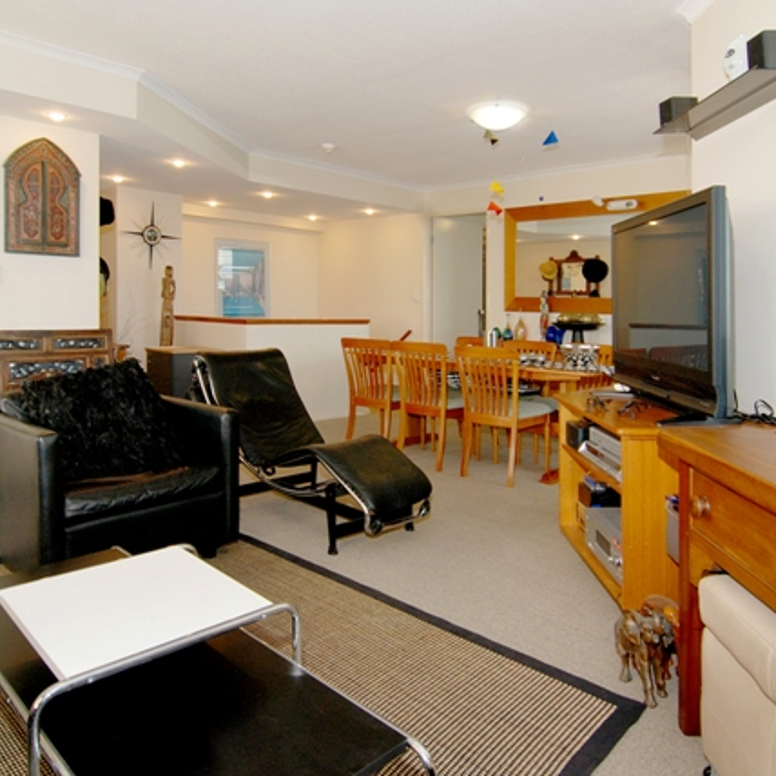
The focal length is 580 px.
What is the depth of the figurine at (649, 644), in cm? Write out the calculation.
Endpoints: (652, 595), (652, 708)
True span ≈ 33.3 cm
Span in the image = 708 - 595 = 113 px
Distance = focal length · true span / span in the image = 580 · 33.3 / 113 = 170.9 cm
